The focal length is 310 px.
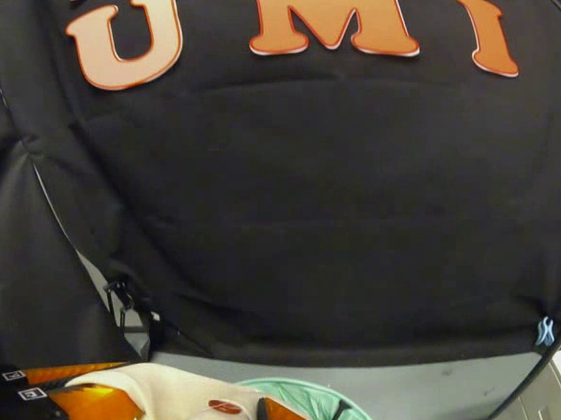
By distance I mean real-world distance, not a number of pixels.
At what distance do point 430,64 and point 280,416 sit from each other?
775 millimetres

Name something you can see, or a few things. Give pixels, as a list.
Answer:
- garment (165,395)
- green hamper (343,415)

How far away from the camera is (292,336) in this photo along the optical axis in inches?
34.77

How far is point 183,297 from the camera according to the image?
84.0 centimetres

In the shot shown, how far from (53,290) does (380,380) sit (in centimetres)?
106.3

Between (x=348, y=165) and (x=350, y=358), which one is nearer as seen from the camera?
(x=348, y=165)

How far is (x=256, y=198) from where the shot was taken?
2.364 feet

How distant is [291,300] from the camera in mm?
827

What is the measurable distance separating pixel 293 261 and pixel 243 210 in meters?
0.20

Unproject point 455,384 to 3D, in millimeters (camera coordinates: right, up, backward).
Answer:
(641, -631, -771)

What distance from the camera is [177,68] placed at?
0.60 m

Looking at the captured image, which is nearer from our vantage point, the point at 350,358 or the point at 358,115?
the point at 358,115

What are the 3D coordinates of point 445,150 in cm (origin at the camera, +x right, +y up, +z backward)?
(39.9, 18.0, -65.6)

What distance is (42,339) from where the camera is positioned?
57.7 cm

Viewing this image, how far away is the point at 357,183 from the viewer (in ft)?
2.29

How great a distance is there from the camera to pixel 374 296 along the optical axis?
81.3cm

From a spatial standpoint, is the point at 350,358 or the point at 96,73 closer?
the point at 96,73

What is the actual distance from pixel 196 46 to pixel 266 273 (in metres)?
0.67
